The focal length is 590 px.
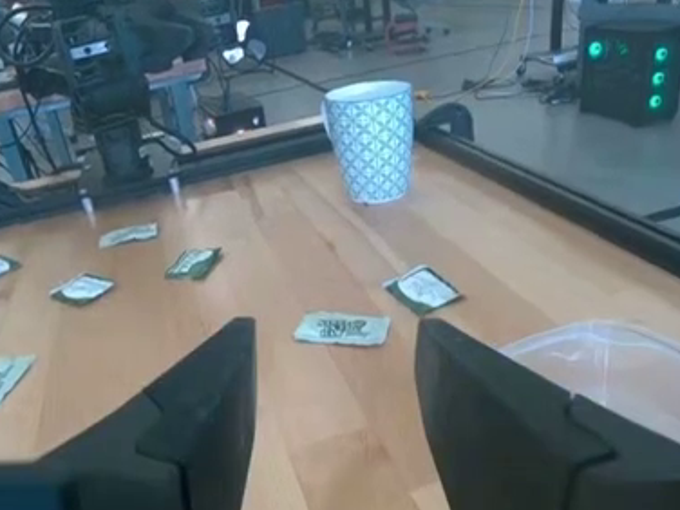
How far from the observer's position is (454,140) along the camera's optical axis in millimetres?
691

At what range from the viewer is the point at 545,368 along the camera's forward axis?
303mm

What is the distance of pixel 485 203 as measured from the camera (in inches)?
21.96

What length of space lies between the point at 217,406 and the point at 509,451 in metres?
0.036

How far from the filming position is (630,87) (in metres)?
3.003

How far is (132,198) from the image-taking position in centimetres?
69.7

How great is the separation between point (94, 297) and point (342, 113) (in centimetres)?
28.2

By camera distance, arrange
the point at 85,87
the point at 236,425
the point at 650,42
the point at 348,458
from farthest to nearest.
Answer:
the point at 650,42 → the point at 85,87 → the point at 348,458 → the point at 236,425

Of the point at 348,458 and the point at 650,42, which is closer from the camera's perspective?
the point at 348,458

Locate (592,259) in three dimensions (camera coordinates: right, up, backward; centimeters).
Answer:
(18.1, -0.3, -44.5)

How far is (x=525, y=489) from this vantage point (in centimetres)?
7.0

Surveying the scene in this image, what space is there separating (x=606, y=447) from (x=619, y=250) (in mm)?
426

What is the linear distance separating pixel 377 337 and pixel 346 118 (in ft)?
0.834

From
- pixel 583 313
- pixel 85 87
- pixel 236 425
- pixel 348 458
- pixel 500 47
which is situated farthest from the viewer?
pixel 500 47

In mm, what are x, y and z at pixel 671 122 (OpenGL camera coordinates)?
(1605, 648, -3029)

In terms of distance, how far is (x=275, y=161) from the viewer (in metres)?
0.752

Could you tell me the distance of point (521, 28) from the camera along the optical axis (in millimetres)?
3879

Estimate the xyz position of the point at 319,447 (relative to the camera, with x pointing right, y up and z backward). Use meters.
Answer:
(-0.011, -0.099, -0.304)

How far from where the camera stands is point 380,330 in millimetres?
394

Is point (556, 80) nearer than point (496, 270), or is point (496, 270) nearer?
point (496, 270)

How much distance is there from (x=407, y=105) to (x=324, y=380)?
0.316 meters

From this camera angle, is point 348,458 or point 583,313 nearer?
point 348,458

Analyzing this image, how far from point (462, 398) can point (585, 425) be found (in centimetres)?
2.0
